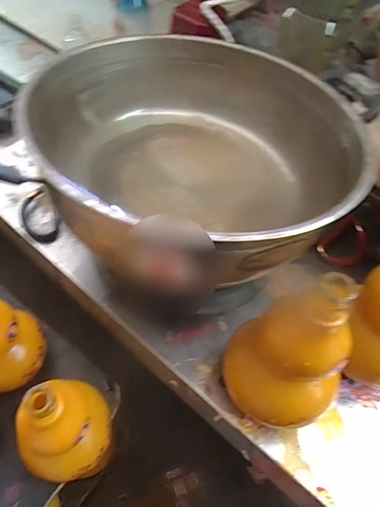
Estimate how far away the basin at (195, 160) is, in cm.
38.1
